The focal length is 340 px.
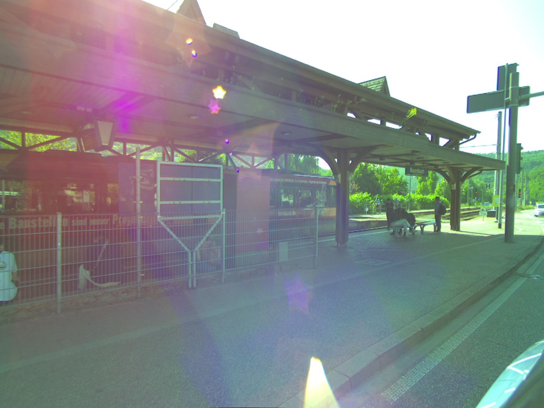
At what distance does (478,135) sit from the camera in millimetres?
17317

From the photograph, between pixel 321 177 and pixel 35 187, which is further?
pixel 321 177

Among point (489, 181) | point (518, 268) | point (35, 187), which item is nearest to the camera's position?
point (518, 268)

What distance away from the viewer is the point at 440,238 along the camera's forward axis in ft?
44.8

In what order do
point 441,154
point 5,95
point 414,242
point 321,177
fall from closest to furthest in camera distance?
point 5,95 < point 414,242 < point 441,154 < point 321,177

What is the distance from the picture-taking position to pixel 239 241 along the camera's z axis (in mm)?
6560

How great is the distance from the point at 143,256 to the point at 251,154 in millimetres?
15951

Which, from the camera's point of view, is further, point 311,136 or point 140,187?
point 311,136

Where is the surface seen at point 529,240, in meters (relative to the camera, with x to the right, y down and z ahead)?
(9.68, 1.31, 13.48)

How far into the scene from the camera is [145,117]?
6827mm

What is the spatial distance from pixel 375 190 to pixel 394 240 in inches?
1535

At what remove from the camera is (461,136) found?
58.4ft

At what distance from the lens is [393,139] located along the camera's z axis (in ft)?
30.6

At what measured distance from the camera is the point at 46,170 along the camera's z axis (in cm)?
1172

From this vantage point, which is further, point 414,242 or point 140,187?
point 414,242

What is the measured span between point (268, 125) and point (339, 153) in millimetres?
4342

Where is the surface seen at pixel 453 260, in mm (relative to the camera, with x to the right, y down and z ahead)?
(4370, 1321, 8555)

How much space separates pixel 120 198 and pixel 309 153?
327 inches

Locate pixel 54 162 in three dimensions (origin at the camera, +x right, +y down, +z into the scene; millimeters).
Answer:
(-8050, -1481, 11928)

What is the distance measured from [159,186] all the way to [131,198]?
43cm

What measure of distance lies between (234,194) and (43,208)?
9.01 meters

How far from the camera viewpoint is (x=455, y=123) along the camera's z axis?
51.9 feet

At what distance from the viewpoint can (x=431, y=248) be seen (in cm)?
1083
